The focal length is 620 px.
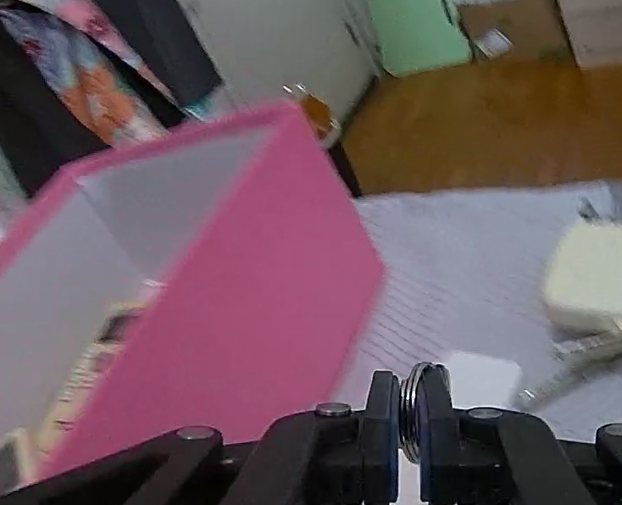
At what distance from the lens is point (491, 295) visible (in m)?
0.29

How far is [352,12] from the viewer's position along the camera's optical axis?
2448 millimetres

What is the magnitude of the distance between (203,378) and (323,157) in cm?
12.5

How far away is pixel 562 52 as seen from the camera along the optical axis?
1.97 m

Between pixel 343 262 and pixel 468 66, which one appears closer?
pixel 343 262

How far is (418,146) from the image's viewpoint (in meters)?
1.99

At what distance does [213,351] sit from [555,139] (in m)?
1.64

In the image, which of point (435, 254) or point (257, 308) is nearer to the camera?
point (257, 308)

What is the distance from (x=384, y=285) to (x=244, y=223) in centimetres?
10.9

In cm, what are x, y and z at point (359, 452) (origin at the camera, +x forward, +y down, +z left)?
(9.7, 3.2, -0.7)

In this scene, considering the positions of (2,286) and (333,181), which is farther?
(2,286)

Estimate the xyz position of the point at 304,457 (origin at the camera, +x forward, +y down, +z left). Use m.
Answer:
(0.085, 0.029, 0.001)

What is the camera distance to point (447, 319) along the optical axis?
11.54 inches

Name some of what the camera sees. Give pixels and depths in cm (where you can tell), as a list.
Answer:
- flat white card [480, 374]: 25.3 cm
- pink box [243, 285]: 24.8 cm
- metal key ring [414, 407]

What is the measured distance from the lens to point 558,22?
1891 millimetres

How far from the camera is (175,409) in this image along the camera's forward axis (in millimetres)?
212

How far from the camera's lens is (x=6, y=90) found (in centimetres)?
95.8

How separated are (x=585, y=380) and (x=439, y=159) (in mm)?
1697
